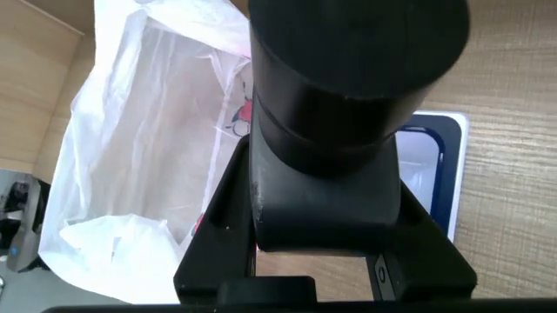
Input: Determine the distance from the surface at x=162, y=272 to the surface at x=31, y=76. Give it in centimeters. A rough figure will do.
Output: Best guess: 55 cm.
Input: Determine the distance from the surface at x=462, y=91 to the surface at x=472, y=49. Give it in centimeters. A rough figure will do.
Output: Best guess: 4 cm.
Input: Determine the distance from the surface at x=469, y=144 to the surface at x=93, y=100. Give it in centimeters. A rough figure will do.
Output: Best guess: 38 cm.
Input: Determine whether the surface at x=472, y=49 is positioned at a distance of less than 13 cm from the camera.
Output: No.
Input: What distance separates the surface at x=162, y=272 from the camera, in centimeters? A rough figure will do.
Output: About 26 cm from the camera.
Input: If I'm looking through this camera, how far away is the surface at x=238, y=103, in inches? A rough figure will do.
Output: Roughly 14 in from the viewpoint.
